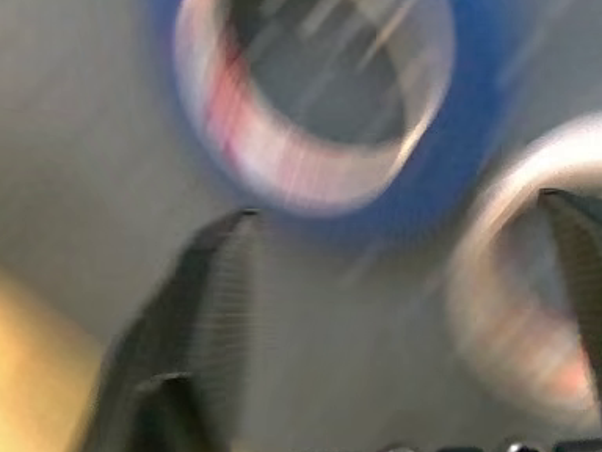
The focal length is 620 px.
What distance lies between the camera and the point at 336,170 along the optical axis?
294 mm

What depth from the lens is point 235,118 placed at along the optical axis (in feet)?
0.977

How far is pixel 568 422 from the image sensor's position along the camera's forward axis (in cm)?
32.2

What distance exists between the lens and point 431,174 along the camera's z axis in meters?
0.275

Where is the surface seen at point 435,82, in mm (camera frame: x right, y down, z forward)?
(57, -61, 254)

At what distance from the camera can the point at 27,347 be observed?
1.104 feet

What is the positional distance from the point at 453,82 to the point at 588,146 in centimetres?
6.2

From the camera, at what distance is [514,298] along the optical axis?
0.979ft

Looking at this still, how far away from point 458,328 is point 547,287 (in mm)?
52

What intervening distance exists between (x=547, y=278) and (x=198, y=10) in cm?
20.3

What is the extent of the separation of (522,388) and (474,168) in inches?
5.14

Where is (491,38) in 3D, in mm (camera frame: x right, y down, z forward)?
(76, -75, 236)

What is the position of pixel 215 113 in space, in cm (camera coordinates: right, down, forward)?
(-4.0, -5.4, 29.8)

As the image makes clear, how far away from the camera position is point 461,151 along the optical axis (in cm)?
26.4

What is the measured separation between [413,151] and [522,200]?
54 mm

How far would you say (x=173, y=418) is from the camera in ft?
0.325

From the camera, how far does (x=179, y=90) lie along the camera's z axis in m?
0.299
